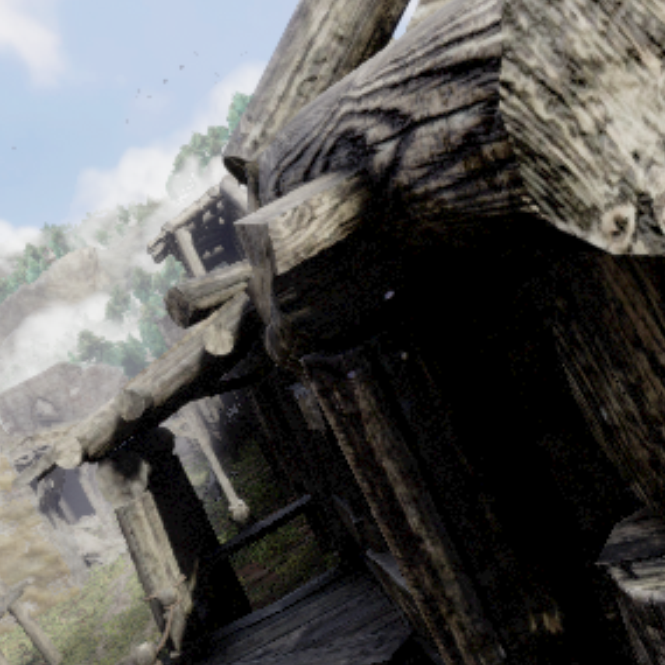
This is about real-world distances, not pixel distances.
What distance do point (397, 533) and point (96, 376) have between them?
54588mm

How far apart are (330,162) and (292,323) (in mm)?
1240

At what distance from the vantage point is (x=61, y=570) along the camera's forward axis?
1163 inches

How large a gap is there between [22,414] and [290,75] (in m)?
54.9

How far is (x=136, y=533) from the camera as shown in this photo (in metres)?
7.45

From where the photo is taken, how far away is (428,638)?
3584mm

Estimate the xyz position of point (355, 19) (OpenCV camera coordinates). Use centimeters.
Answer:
(9, -134, 361)

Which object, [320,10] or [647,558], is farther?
[320,10]

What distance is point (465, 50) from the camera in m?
1.18

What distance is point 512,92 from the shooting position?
1064mm

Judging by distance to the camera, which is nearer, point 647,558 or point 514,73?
point 514,73

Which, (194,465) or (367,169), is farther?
(194,465)

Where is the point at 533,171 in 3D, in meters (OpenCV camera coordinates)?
(0.26, -0.20, 1.06)

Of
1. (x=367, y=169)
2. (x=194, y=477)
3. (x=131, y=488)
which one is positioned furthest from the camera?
(x=194, y=477)

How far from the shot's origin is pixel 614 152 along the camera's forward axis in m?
1.09

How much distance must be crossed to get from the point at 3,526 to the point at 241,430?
2486cm

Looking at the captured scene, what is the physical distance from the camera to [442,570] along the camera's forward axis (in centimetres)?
288

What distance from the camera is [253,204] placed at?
3744 mm

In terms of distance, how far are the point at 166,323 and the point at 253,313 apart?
5498 centimetres

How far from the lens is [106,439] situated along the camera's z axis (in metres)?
7.49

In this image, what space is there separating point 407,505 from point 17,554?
1214 inches

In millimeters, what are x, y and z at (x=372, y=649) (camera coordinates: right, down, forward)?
(282, 2305, 5104)

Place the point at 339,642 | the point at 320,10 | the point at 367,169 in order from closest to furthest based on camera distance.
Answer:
the point at 367,169 < the point at 320,10 < the point at 339,642
